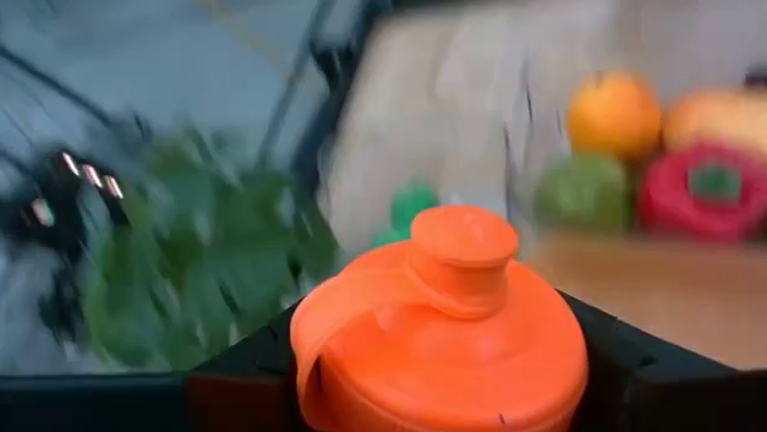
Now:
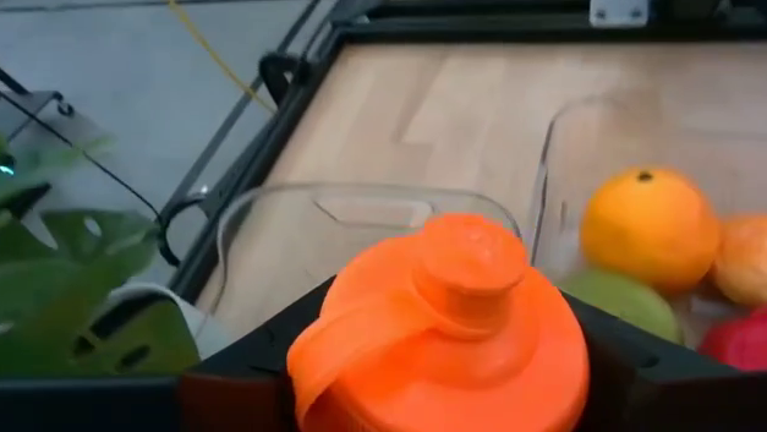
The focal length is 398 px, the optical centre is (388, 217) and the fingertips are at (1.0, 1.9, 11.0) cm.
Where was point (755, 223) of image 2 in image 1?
[686, 103]
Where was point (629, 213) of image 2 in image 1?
[591, 110]
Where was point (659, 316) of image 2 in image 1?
[613, 176]
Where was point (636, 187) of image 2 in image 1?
[595, 93]
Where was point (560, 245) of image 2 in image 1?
[560, 137]
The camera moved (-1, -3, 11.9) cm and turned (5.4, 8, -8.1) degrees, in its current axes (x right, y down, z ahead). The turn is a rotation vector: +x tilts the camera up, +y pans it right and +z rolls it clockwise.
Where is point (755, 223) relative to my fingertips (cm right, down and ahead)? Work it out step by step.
Match in image 1: (686, 103)
Lens distortion: small
Corrected for the turn = (686, 103) rotated by (-5.4, -8, 8.1) degrees = (612, 185)
Shift in x = 612 - 755 = -143 px
Pixels from centre = 612 - 388 = 224 px
Depth = (focal length * move right - pixels from centre * move ahead) / shift = (398 * (-1) - 224 * 11.9) / (-143) = (-398 - 2665.6) / (-143) = -3063.6 / (-143) = 21.4 cm
Right of the camera: about 20.0 cm
Down from the camera: about 0.3 cm
Offset = (right, down, depth) - fingertips = (20.0, 0.3, 21.4) - (1.0, 1.9, 11.0) = (19.0, -1.6, 10.4) cm
Between the fingers? no
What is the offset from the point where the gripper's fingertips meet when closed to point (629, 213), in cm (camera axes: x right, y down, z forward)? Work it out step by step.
Match in image 1: (591, 110)
Lens distortion: small
Corrected for the turn = (591, 110) rotated by (-5.4, -8, 8.1) degrees = (532, 178)
Shift in x = 532 - 629 = -97 px
Pixels from centre = 532 - 388 = 144 px
Depth = (focal length * move right - pixels from centre * move ahead) / shift = (398 * (-1) - 144 * 11.9) / (-97) = (-398 - 1713.6) / (-97) = -2111.6 / (-97) = 21.8 cm
Right of the camera: about 13.4 cm
Down from the camera: about -0.2 cm
Offset = (right, down, depth) - fingertips = (13.4, -0.2, 21.8) - (1.0, 1.9, 11.0) = (12.4, -2.1, 10.8) cm
Between the fingers? no
